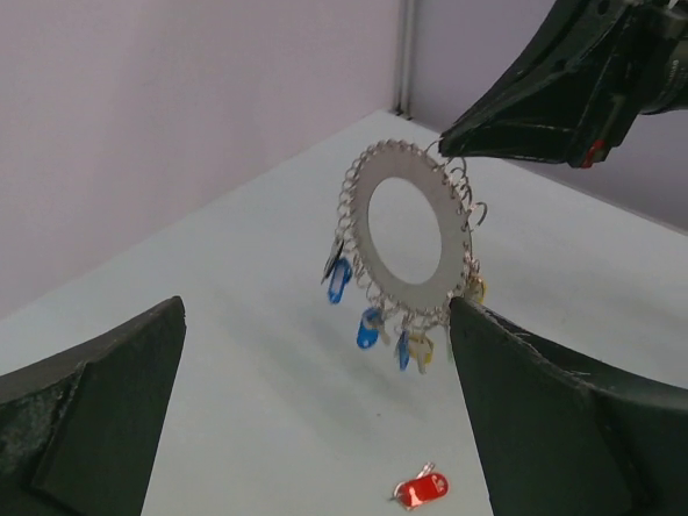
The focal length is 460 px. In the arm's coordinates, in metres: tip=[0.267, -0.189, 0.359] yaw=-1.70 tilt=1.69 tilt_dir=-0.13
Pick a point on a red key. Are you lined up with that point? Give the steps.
Red key: pixel (428, 488)
Spot straight below the gripper: below the image
Error right in the image ≈ 0.085 m
Error up in the image ≈ 0.062 m
Image right, in the arm's axes = (cos(yaw), sin(yaw)) = (cos(-1.70), sin(-1.70)) = (-0.129, -0.992)
Image up, in the arm's axes = (-sin(yaw), cos(yaw)) = (0.992, -0.129)
Move = error right × image right + error up × image up = 0.085 × (-0.129, -0.992) + 0.062 × (0.992, -0.129) = (0.051, -0.092) m
New position = tip + move = (0.267, -0.189) + (0.051, -0.092) = (0.318, -0.281) m
Length of the move = √(0.051² + (-0.092)²) = 0.105 m
Lined up (within 0.02 m)? 0.105 ≥ 0.02, so no
